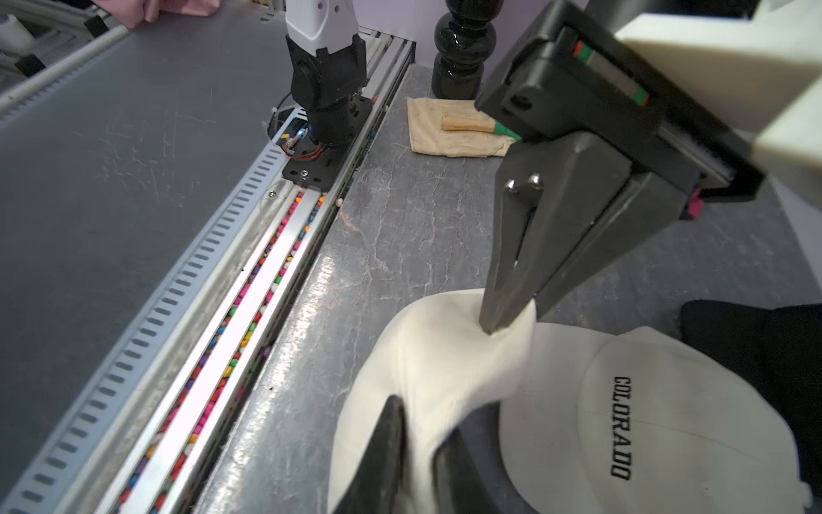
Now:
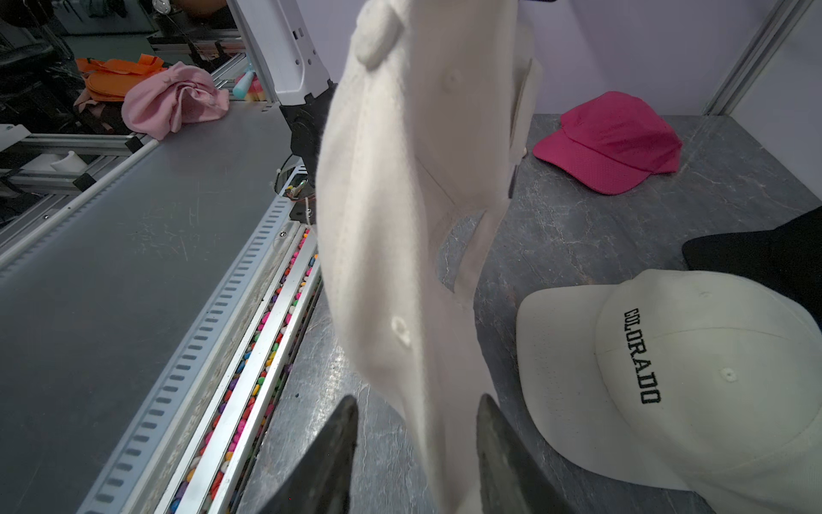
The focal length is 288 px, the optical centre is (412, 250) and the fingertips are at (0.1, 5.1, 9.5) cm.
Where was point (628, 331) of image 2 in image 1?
[616, 402]
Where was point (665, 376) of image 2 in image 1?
[642, 463]
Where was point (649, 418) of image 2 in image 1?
[613, 489]
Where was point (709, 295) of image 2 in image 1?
[708, 395]
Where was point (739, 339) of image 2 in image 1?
[728, 458]
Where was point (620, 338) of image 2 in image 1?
[606, 406]
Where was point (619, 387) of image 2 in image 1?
[591, 451]
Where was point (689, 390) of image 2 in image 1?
[662, 486]
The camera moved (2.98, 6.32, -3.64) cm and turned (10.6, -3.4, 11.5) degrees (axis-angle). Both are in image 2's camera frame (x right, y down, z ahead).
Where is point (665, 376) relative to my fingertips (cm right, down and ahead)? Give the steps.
In image 1: (642, 463)
Lens distortion: small
With the camera's turn undone = (642, 463) rotated by (-10.6, 3.4, -11.5) degrees = (768, 508)
Parallax in y = 508 - 376 = 132 px
Pixels from centre = 508 - 250 = 258 px
Depth = (focal length * move down - pixels from centre * move ahead) / parallax = (288 * 6.32 - 258 * (-3.64)) / 132 = (1820.16 - (-939.12)) / 132 = 2759.28 / 132 = 20.9 cm
Right of the camera ≈ 18.4 cm
Down from the camera ≈ 8.6 cm
From the fingertips = (right, down, depth) - fingertips = (18.4, 8.6, 20.9) - (0.1, 5.1, 9.5) = (18.3, 3.5, 11.4) cm
If I closed now, would that point be between the fingertips? no
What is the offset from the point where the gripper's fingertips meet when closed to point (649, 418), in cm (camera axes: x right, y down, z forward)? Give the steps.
In image 1: (613, 489)
Lens distortion: small
With the camera's turn undone = (613, 489) rotated by (-10.6, 3.4, -11.5) degrees = (744, 551)
Parallax in y = 551 - 418 = 133 px
Pixels from centre = 551 - 250 = 301 px
Depth = (focal length * move down - pixels from centre * move ahead) / parallax = (288 * 6.32 - 301 * (-3.64)) / 133 = (1820.16 - (-1095.64)) / 133 = 2915.8 / 133 = 21.9 cm
Right of the camera ≈ 18.0 cm
Down from the camera ≈ 11.9 cm
From the fingertips = (right, down, depth) - fingertips = (18.0, 11.9, 21.9) - (0.1, 5.1, 9.5) = (17.9, 6.8, 12.4) cm
If I closed now, would that point be between the fingertips? no
